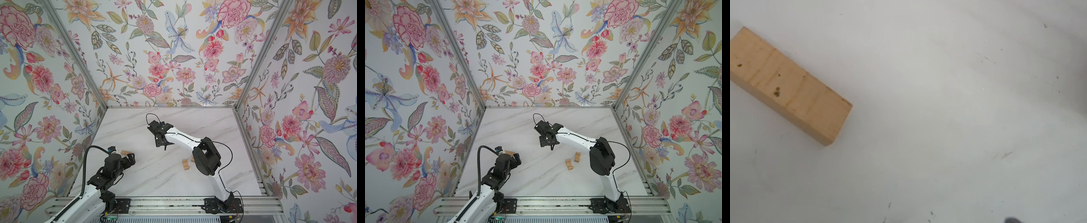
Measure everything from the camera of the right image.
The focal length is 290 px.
If you stretched a string from the plain block at column 782, row 85 straight to the spot at column 1065, row 63, how long would it be? (Unit: mm)

277

I'd like the distance from the camera to the spot at column 740, row 149. (Unit: mm)

146

the spot at column 1065, row 63 further from lens than the spot at column 796, row 212
True or false?

True.

Between the plain block at column 782, row 85 and the spot at column 1034, row 58, which is nearer the lens?

plain block at column 782, row 85

What's farther from the viewpoint: the spot at column 849, row 192 or the spot at column 934, row 158?

spot at column 934, row 158

